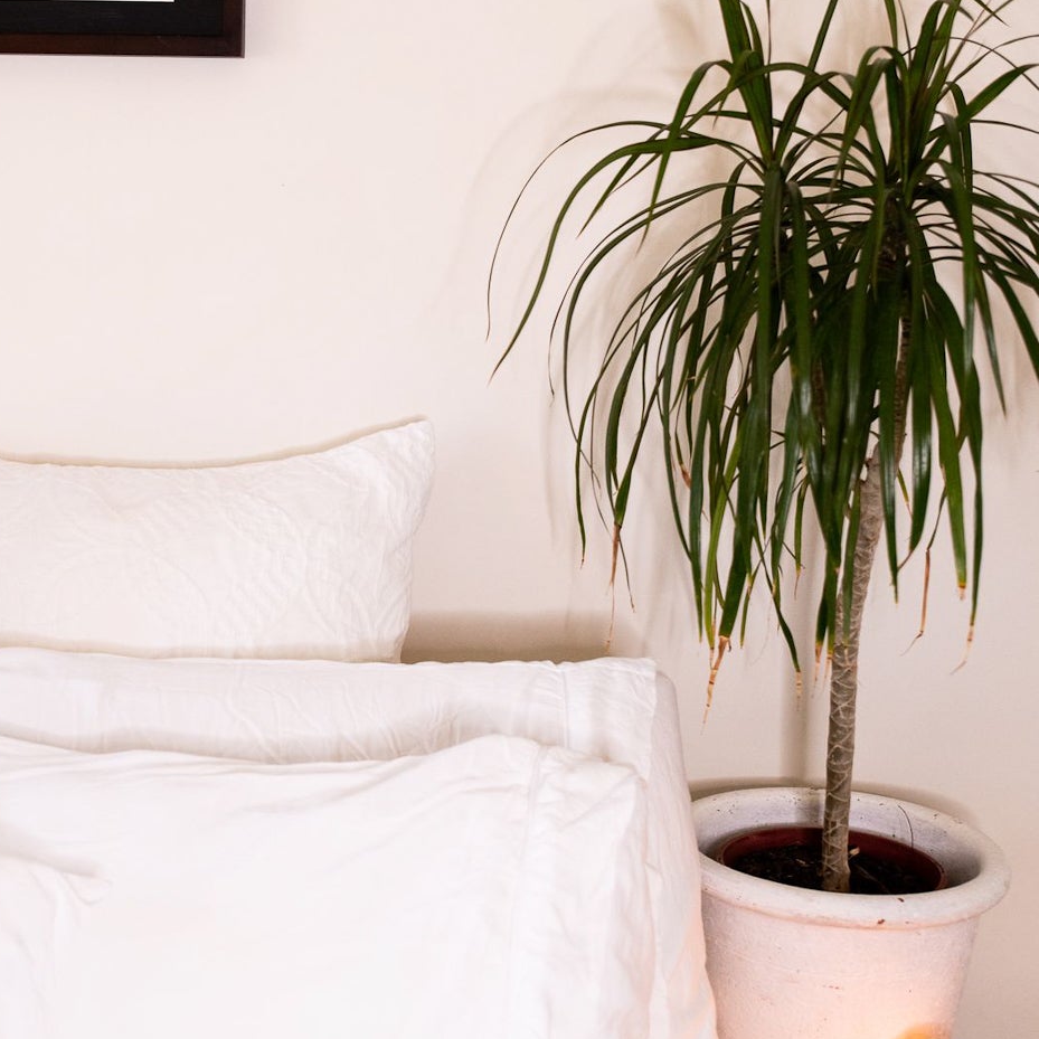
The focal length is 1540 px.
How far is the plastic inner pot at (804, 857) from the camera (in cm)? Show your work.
Opposite edges: (720, 848), (944, 873)
Actual span ≈ 22.9 cm
Span in pixels = √((944 - 720)² + (873 - 848)²) = 225 px
Depth = focal length × actual span / span in pixels = 1540 × 22.9 / 225 = 156.7 cm
